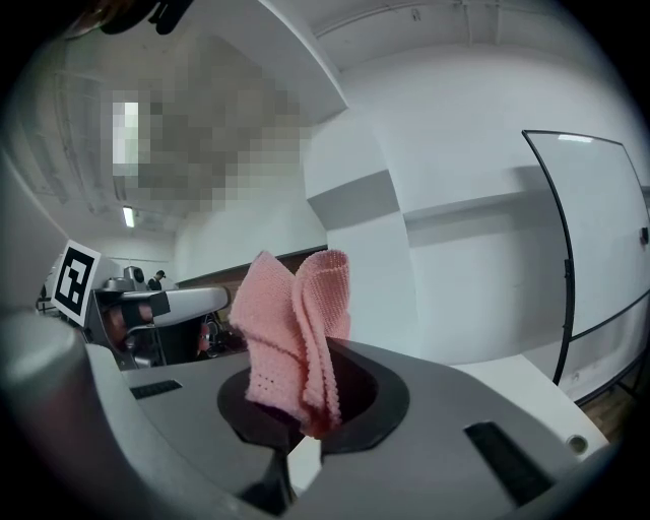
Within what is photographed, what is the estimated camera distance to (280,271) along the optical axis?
109mm

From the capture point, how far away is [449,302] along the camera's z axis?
0.667 metres

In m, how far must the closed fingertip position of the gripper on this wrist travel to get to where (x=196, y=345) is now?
0.145

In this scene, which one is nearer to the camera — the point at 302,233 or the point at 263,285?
the point at 263,285

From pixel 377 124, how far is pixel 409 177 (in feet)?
1.514

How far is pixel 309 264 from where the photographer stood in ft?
0.357

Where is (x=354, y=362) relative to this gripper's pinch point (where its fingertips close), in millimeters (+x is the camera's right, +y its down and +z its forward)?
(23, 1, -35)

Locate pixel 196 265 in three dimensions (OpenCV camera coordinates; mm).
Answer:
(-2065, 94, 2039)

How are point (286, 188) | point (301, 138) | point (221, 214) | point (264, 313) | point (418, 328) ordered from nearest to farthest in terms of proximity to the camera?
1. point (264, 313)
2. point (418, 328)
3. point (301, 138)
4. point (286, 188)
5. point (221, 214)

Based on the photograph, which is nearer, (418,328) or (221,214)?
(418,328)

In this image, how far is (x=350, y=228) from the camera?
0.783 m

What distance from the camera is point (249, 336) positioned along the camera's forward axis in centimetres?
7.6

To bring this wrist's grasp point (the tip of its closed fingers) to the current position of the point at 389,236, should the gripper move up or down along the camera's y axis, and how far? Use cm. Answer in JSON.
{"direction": "up", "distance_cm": 16.3}

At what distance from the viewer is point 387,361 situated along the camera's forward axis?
0.230ft

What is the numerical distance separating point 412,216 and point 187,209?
4019 mm

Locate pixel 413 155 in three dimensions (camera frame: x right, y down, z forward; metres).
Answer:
(0.470, -0.552, 0.657)

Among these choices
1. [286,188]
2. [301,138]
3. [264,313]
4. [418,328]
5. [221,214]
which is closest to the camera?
[264,313]

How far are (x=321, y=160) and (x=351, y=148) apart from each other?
170 mm

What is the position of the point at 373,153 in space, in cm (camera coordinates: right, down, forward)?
(21.2, -46.8, 58.3)

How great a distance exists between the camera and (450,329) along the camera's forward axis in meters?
0.645

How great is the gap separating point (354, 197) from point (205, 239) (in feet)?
7.308

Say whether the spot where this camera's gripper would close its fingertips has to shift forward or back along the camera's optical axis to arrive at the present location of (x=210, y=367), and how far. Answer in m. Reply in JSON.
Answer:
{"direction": "back", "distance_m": 0.050}

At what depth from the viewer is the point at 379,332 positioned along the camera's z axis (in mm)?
665

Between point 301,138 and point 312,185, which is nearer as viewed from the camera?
point 312,185

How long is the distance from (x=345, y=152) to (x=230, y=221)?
4.792 feet

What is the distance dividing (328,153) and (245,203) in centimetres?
108.5

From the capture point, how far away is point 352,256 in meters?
0.768
